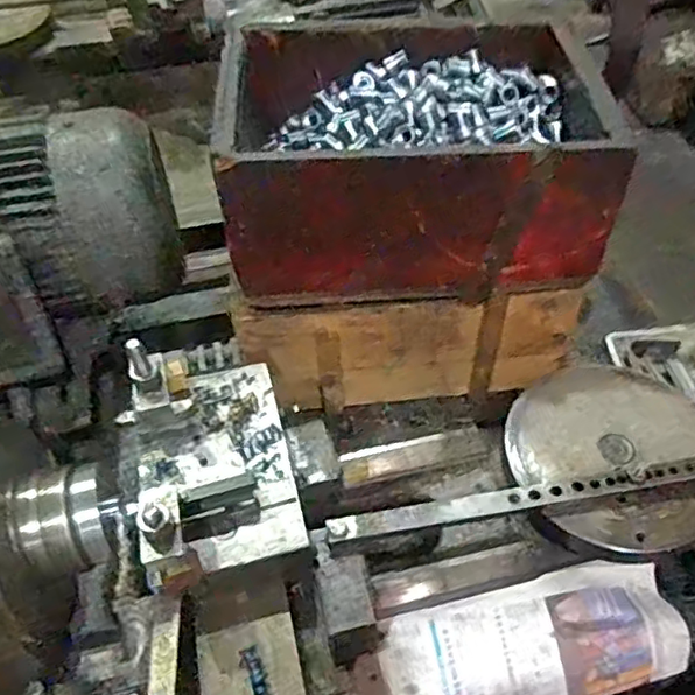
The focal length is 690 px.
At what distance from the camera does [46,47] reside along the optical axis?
1180 millimetres

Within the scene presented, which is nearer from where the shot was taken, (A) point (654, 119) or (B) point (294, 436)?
(B) point (294, 436)

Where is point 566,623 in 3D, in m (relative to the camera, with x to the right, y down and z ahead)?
(0.195, 0.245, 0.583)

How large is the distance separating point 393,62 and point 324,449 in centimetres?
40.5

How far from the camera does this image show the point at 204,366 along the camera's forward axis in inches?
24.34

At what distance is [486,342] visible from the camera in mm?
736

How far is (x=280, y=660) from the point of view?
0.455 meters

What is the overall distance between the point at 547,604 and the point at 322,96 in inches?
21.61

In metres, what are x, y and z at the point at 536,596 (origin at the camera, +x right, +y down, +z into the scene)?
(0.171, 0.224, 0.593)

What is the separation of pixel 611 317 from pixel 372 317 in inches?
14.45

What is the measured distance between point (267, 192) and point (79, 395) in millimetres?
318

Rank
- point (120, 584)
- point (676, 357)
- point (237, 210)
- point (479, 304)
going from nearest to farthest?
point (120, 584) < point (237, 210) < point (479, 304) < point (676, 357)

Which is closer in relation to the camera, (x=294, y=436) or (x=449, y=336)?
(x=294, y=436)

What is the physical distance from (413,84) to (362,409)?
344 mm

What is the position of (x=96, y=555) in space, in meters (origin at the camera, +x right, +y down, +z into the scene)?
(-0.164, 0.137, 0.448)

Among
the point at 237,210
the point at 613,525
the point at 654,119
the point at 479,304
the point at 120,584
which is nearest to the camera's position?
the point at 120,584

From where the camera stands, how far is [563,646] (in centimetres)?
57.8

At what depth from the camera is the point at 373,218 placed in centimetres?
60.6

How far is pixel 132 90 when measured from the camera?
1.235 m

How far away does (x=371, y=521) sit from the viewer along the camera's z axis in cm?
53.3

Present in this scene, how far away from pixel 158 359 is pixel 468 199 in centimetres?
28.7

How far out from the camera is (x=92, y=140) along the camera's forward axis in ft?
2.251

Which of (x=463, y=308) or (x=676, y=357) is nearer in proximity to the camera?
(x=463, y=308)
